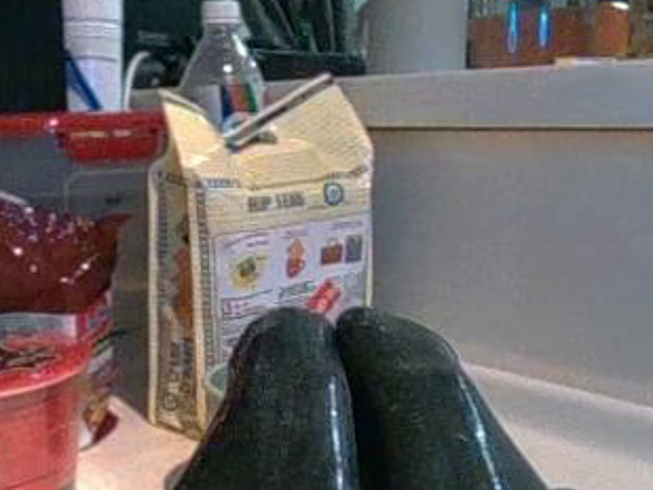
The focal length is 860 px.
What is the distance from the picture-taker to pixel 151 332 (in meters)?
0.60

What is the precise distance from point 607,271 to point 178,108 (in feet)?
0.98

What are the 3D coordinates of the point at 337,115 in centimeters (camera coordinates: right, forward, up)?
(0.7, 62.8, 9.5)

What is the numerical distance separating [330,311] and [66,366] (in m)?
0.20

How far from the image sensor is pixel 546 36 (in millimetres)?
659

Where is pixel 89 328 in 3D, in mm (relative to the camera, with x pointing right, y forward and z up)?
(-160, 563, -57)

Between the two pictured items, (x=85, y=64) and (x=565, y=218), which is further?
(x=85, y=64)

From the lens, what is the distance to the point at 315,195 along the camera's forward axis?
587 millimetres

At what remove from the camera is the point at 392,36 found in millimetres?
673

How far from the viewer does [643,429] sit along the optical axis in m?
0.55

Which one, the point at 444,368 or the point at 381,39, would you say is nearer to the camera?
the point at 444,368

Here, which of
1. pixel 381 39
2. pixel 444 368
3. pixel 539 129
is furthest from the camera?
pixel 381 39

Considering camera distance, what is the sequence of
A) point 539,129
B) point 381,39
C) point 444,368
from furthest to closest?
point 381,39 → point 539,129 → point 444,368

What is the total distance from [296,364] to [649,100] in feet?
1.56

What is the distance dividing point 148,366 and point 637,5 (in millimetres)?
450

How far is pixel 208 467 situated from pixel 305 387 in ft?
0.04

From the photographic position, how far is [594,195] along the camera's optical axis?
21.90 inches

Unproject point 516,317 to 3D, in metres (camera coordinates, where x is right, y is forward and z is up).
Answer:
(0.133, 0.608, -0.052)

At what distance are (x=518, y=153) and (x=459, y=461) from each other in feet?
1.77

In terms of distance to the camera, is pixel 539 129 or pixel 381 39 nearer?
pixel 539 129

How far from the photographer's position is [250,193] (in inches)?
21.87

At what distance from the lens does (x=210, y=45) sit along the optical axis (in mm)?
658

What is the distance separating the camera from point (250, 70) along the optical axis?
65.8 centimetres
